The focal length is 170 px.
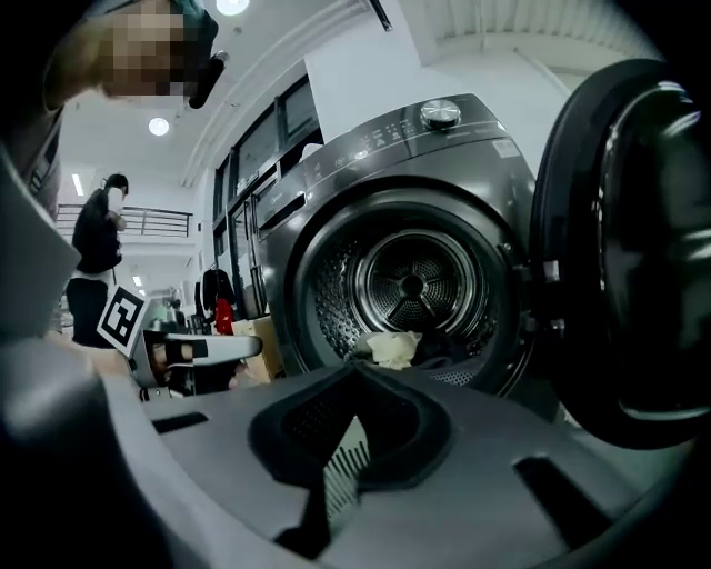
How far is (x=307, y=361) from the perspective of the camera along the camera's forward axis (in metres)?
0.363

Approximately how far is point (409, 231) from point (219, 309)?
3.030 meters

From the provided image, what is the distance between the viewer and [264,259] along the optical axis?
393mm

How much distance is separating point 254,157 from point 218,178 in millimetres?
1813

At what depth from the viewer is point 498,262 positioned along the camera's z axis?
0.198m

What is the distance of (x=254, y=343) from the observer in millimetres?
168

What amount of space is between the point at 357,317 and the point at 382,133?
685mm

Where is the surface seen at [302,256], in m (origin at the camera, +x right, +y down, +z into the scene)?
(-0.109, -0.054, 0.343)

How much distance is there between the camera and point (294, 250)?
339mm

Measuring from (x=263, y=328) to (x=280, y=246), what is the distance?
0.909 metres

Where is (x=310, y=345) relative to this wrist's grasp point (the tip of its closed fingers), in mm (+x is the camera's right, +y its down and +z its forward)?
(-92, 91, 252)

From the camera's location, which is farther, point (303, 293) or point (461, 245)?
point (461, 245)

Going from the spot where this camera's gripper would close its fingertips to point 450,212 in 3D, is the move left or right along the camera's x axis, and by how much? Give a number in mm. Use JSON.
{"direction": "right", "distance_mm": 151}

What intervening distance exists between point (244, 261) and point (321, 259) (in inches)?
115.55

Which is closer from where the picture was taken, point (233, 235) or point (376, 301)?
point (376, 301)

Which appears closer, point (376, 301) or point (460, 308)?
point (460, 308)

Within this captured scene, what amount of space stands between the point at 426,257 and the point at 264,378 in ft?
4.154

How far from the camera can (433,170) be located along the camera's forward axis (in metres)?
0.209

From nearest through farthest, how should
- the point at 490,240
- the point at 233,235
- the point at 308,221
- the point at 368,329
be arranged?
1. the point at 490,240
2. the point at 308,221
3. the point at 368,329
4. the point at 233,235

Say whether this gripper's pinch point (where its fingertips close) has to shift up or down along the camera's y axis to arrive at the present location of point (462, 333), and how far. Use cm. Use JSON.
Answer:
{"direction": "down", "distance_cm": 15.6}

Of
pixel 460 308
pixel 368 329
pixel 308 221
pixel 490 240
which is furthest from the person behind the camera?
pixel 368 329

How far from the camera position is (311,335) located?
1.195 feet

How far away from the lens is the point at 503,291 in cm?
19.7

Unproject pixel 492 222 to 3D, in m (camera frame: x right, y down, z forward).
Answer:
(0.198, -0.084, 0.191)

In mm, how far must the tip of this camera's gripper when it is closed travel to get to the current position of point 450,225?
239

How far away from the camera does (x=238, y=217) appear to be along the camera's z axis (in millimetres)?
2705

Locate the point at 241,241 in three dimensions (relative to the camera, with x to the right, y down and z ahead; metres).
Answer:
(-2.067, -0.733, 2.687)
